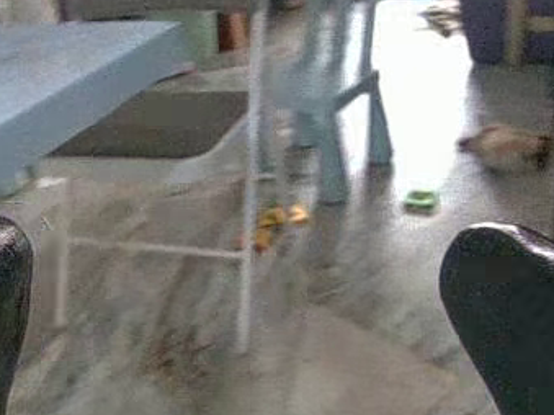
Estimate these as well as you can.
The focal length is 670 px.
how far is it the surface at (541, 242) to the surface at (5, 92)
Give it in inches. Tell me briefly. Estimated: 20.5 inches.
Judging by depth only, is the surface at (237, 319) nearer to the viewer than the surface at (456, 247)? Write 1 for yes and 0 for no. 0
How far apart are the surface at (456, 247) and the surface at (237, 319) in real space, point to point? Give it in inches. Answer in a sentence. I get 47.0 inches.
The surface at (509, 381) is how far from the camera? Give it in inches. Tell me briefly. Around 3.5 inches.
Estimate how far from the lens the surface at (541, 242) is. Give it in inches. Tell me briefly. Depth: 3.9 inches.
